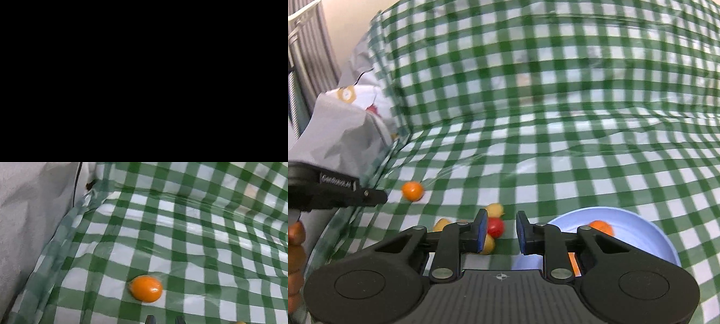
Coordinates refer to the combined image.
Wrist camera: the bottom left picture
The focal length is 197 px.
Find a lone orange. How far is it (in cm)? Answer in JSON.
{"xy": [146, 292], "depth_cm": 24.5}
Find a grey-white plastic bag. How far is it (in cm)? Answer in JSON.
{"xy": [13, 214], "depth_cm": 15.1}
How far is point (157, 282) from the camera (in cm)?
25.3
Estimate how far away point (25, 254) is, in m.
0.18
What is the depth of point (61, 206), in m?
0.26
